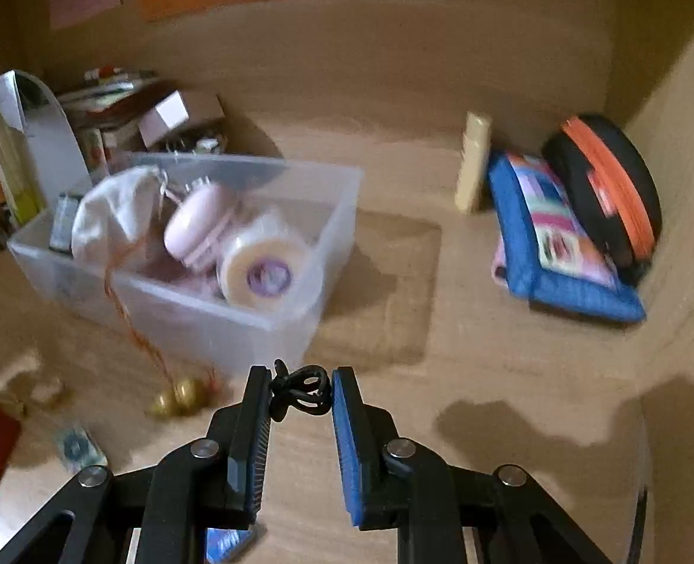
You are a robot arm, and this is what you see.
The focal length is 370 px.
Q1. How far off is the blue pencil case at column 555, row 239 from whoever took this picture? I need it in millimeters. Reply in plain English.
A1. Seen from the camera, the blue pencil case at column 555, row 239 lies at a depth of 231 millimetres.

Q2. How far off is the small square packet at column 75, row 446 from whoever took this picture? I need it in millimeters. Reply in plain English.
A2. Seen from the camera, the small square packet at column 75, row 446 lies at a depth of 156 millimetres.

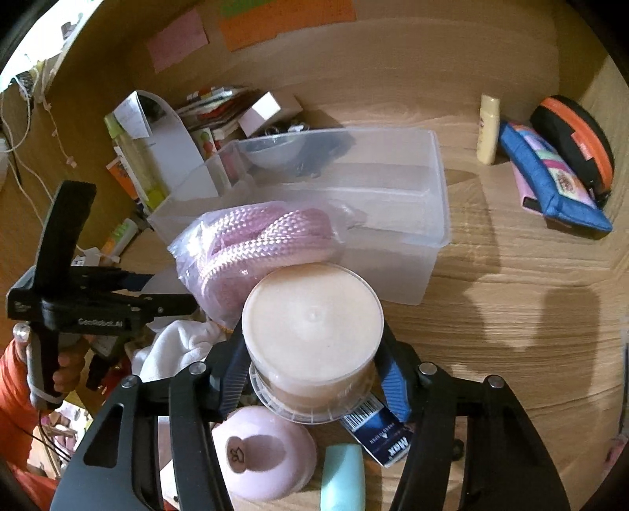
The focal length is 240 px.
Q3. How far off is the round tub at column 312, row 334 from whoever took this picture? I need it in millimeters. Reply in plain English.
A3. Seen from the camera, the round tub at column 312, row 334 lies at a depth of 80 millimetres.

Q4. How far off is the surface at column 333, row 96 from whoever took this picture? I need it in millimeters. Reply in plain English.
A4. Seen from the camera, the surface at column 333, row 96 lies at a depth of 305 millimetres.

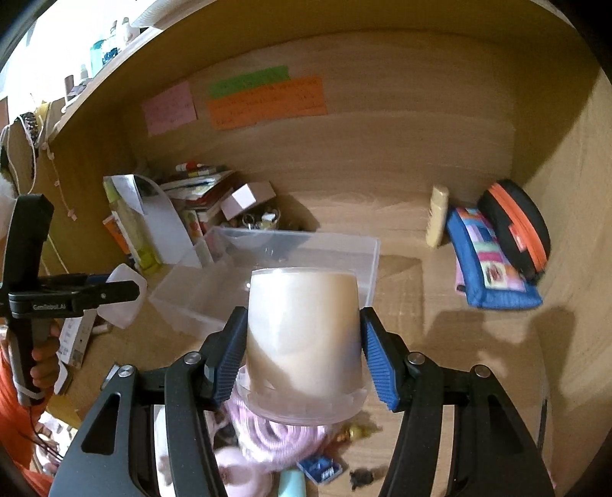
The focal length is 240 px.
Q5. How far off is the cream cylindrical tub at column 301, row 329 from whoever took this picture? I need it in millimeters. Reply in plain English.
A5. Seen from the camera, the cream cylindrical tub at column 301, row 329 lies at a depth of 84 millimetres.

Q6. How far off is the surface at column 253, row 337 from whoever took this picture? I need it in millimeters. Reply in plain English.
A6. Seen from the camera, the surface at column 253, row 337 lies at a depth of 92 millimetres.

